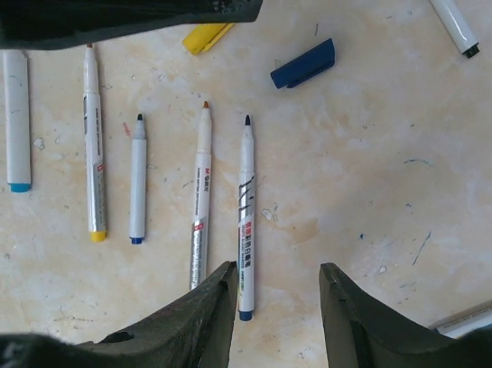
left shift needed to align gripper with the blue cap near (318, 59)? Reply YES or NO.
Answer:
NO
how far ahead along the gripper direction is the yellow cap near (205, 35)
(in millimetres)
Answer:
146 mm
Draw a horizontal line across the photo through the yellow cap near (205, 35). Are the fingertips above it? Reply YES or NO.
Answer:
NO
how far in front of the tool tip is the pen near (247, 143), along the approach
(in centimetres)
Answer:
10 cm
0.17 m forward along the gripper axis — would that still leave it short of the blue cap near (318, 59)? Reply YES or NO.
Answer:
NO
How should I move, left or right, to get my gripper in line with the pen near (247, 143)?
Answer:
left
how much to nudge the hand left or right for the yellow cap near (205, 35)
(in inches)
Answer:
left: 2 in
